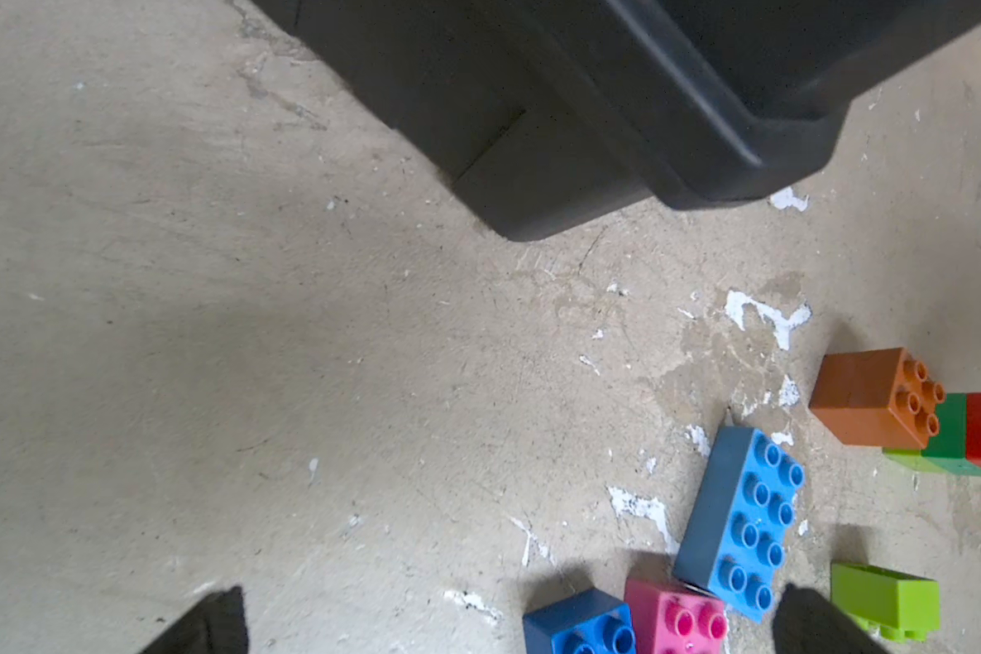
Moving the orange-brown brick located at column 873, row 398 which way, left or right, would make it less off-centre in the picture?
left
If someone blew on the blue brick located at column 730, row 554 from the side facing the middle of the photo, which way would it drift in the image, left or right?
right
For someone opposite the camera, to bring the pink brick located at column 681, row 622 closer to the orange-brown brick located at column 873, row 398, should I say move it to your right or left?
left
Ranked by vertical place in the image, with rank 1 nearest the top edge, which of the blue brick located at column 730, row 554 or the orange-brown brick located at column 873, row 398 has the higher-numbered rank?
the blue brick
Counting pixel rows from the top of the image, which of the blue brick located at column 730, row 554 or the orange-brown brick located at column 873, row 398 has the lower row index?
the orange-brown brick
